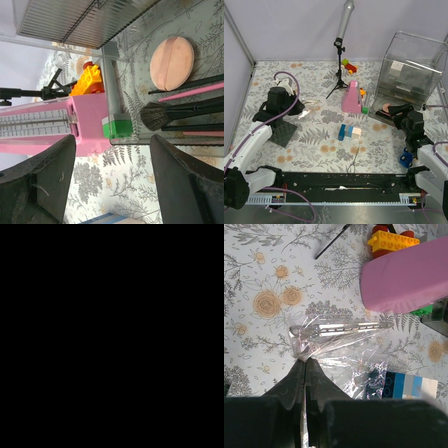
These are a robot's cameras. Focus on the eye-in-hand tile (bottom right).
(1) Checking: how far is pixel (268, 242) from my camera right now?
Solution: Around 28.9 cm.
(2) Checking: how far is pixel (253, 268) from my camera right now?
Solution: Around 27.6 cm.
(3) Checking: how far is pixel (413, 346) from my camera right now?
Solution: Around 42.8 cm.
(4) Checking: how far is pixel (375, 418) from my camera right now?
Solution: Around 3.2 cm.
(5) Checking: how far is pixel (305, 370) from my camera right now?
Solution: Around 11.2 cm.
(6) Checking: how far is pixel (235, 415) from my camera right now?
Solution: Around 3.0 cm.
